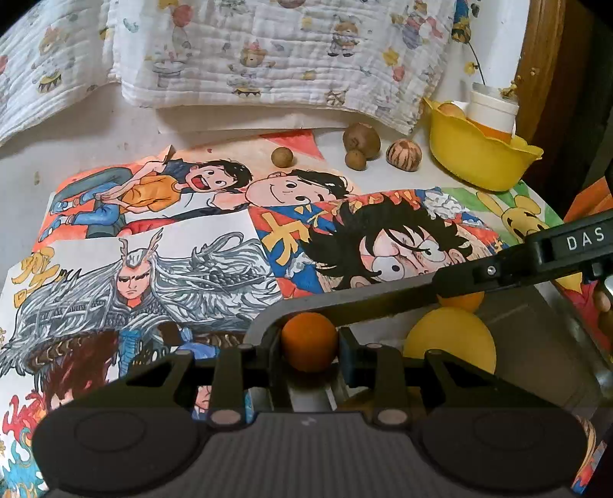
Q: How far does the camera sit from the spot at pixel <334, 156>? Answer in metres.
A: 0.389 m
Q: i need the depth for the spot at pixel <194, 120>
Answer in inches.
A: 11.5 in
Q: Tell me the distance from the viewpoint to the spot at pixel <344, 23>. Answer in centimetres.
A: 26.4 cm
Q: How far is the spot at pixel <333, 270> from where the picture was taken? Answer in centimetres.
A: 22.8 cm
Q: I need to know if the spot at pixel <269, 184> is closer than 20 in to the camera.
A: yes
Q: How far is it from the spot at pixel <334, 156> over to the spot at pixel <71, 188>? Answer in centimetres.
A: 36.7 cm
